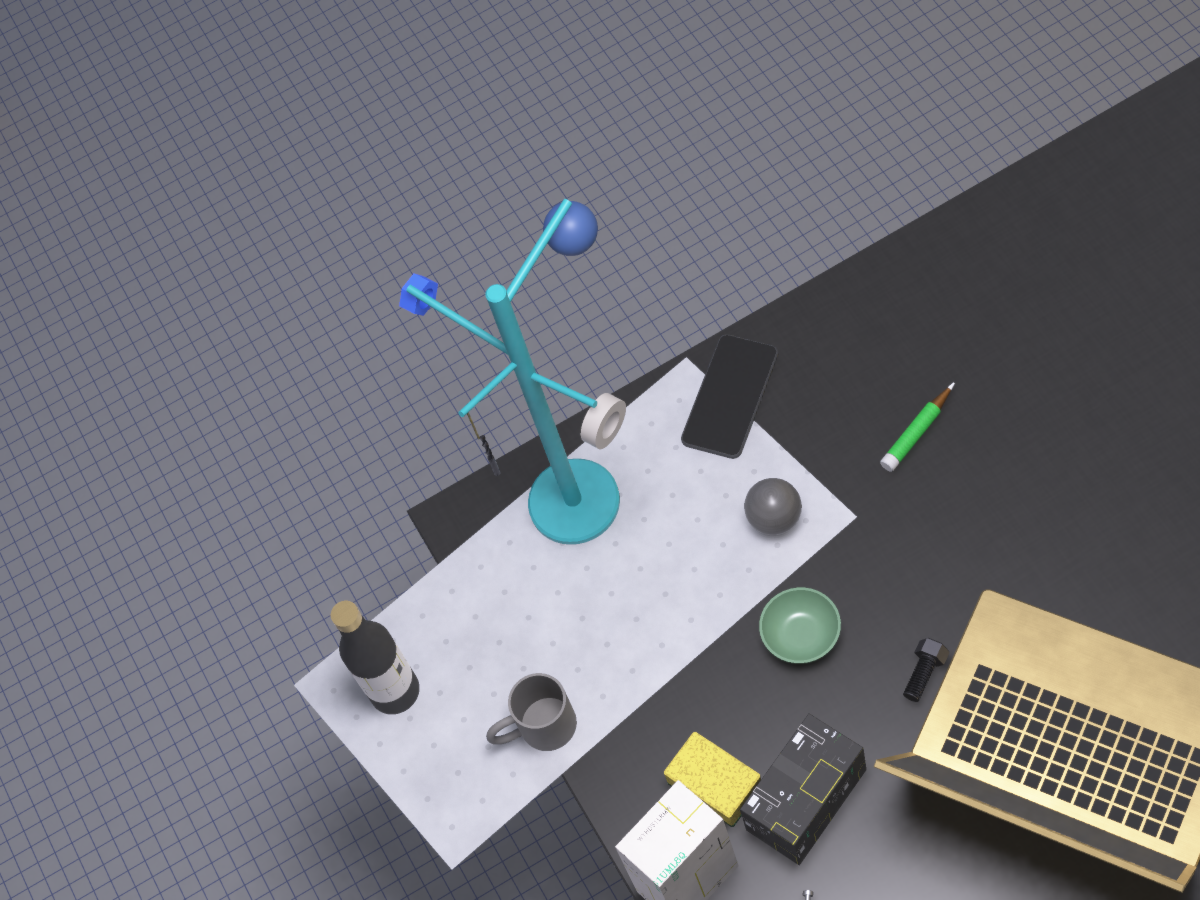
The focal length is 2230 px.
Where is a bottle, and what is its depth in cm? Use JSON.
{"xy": [375, 660], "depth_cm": 244.8}
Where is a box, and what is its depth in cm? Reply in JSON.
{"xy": [804, 789], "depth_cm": 238.4}
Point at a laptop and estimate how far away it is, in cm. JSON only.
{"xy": [1068, 738], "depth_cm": 243.0}
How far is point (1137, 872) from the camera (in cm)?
217.5
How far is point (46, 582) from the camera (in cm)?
346.0
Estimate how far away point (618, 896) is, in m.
3.098
